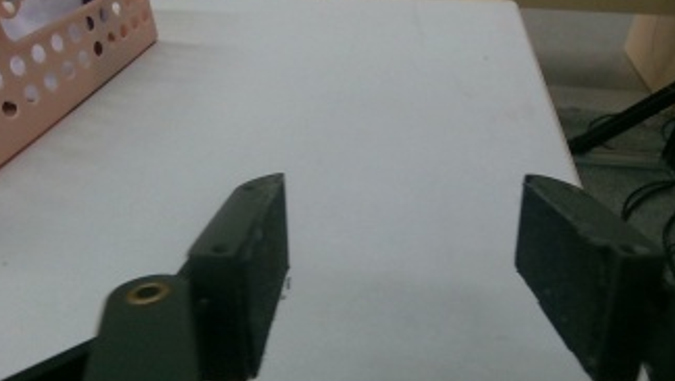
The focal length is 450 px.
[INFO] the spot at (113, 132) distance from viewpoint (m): 0.254
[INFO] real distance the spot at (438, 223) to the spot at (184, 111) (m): 0.168
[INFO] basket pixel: (21, 61)
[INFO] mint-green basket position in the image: can't see any mint-green basket
